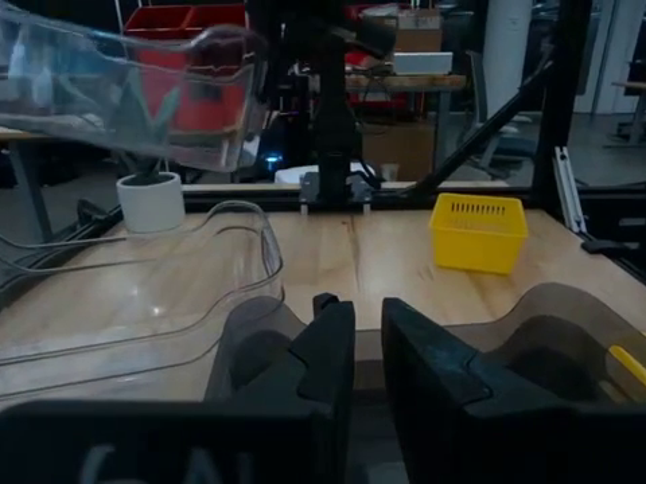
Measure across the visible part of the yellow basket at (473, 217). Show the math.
Actual span ≈ 11.3 cm
Edge pixels: (430, 230), (527, 237)
Span in pixels = √((527 − 430)² + (237 − 230)²) = 97 px
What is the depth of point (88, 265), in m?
0.57
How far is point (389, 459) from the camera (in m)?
0.28
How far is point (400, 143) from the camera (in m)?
2.73
